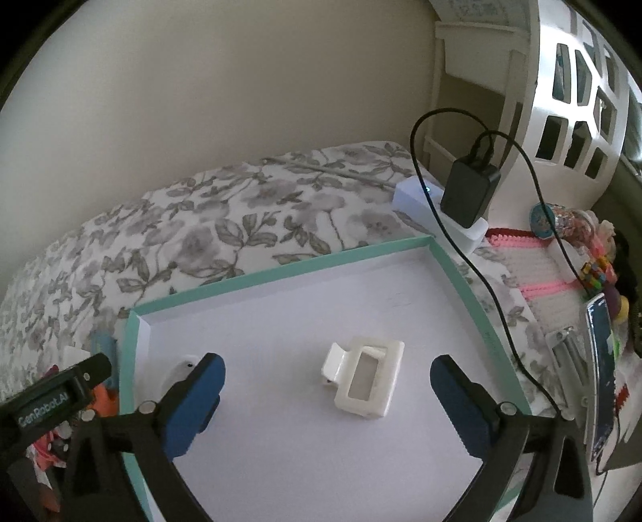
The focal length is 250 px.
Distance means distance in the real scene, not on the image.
- dist point (259, 233) to point (145, 194)? Tell me briefly.
- The distance separating point (259, 233) and point (145, 194) is roughly 30.8 cm.
- How far are point (154, 143) and point (447, 116) from each other? Tell me briefly.
- Between point (154, 143) and point (447, 116), the distance is 56.4 cm.
- How far away does point (145, 194) sit from the point where this was shot? Answer in a sentence.
- Seen from the camera, point (145, 194) lies at a depth of 35.8 cm.
- At what distance from the camera does point (441, 345) appear? Tell me briefly.
- The distance between the lens and point (441, 345) is 17.9 cm.
